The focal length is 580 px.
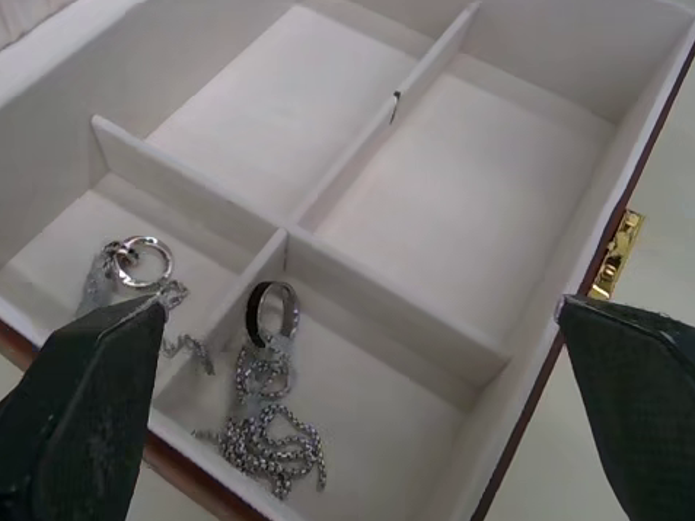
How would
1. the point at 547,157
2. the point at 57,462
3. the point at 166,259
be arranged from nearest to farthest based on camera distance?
the point at 57,462 → the point at 166,259 → the point at 547,157

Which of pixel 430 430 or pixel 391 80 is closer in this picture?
pixel 430 430

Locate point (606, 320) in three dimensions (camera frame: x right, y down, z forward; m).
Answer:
(0.039, 0.009, 0.088)

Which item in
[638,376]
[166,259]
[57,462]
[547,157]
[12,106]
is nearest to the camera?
[57,462]

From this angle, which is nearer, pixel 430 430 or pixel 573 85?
pixel 430 430

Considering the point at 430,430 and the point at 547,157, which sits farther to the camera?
the point at 547,157

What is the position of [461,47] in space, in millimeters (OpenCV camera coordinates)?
(51, -96, 262)

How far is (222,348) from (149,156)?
0.232ft

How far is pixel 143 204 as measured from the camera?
20.7 centimetres

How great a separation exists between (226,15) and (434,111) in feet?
0.31

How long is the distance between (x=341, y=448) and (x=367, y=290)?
0.05 metres

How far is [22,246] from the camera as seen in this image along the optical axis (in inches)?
7.46

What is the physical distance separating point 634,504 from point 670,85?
0.15 meters

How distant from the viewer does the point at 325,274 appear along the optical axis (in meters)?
0.18

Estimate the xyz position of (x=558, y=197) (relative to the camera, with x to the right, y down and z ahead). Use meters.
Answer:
(0.084, -0.025, 0.235)

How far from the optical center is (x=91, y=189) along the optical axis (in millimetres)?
206

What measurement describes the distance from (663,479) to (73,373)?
0.244ft

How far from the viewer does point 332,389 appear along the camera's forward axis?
0.600 ft

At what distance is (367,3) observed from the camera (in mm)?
271

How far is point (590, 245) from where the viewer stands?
0.15 meters

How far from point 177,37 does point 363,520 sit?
7.11 inches

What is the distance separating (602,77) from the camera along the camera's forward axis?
0.24m

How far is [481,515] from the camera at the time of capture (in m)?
0.12
